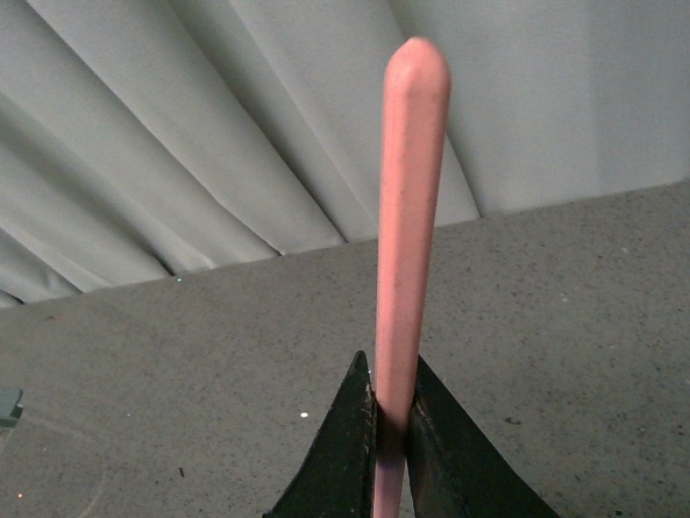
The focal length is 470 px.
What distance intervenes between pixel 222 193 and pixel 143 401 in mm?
248

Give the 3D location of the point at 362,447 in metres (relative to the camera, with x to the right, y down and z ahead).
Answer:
(0.003, 0.029, 0.070)

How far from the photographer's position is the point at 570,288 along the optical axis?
0.347m

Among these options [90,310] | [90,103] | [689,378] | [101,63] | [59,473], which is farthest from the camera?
[90,310]

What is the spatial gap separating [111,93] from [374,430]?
0.391 meters

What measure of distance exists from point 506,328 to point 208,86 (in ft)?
0.977

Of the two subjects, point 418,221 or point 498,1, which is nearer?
point 418,221

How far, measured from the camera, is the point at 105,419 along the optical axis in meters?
0.507

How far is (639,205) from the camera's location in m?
0.360

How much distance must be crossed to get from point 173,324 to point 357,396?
516 millimetres

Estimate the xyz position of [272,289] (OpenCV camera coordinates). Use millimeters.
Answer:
(-79, 33, 504)

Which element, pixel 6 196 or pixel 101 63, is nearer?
pixel 101 63

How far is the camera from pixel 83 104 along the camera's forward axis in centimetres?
37.9

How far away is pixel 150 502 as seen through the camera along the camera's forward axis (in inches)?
16.20

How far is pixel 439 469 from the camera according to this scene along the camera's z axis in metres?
0.067

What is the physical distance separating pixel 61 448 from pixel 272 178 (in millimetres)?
396

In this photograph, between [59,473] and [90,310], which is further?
[90,310]

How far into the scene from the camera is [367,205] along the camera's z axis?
434 mm

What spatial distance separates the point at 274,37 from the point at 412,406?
0.942 ft

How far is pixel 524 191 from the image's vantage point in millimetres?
405

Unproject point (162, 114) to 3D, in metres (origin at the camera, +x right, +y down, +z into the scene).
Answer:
(-0.144, -0.114, 0.362)

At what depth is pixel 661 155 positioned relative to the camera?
34.4 cm

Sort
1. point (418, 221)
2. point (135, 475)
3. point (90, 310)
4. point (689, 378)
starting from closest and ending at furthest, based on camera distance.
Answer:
point (418, 221) → point (689, 378) → point (135, 475) → point (90, 310)
